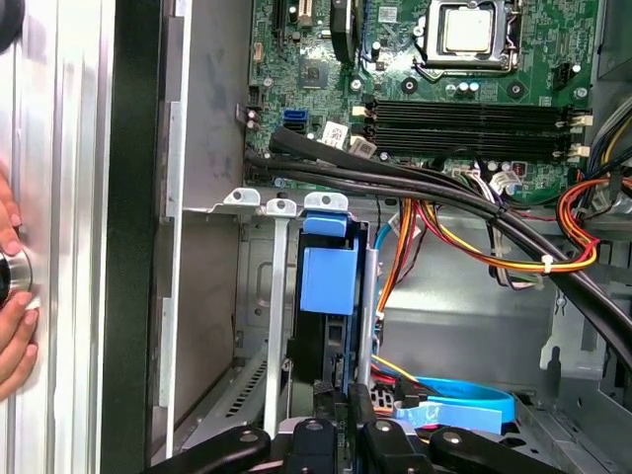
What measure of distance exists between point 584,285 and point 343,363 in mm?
134

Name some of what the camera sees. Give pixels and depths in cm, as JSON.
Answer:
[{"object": "disk", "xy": [332, 280], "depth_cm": 15.7}]

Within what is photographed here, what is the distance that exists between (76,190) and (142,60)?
24.2cm

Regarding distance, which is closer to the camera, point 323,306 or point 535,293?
point 323,306

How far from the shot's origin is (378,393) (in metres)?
0.194

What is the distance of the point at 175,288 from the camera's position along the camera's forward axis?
155 mm

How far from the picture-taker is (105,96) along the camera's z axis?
0.331m

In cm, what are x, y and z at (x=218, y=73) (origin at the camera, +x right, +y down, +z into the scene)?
(-6.2, -10.6, 24.6)

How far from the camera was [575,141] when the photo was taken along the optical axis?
0.260m

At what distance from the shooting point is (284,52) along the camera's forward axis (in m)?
0.292

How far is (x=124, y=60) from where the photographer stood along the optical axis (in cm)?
14.5

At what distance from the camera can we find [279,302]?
0.535 ft

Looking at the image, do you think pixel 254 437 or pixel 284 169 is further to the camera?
pixel 284 169

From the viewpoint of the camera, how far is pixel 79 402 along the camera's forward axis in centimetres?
34.7

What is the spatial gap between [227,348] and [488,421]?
0.600 ft

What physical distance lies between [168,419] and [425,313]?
0.211 m

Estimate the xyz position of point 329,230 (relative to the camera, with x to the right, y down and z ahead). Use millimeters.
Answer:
(5, -4, 153)

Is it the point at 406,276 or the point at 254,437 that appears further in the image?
the point at 406,276
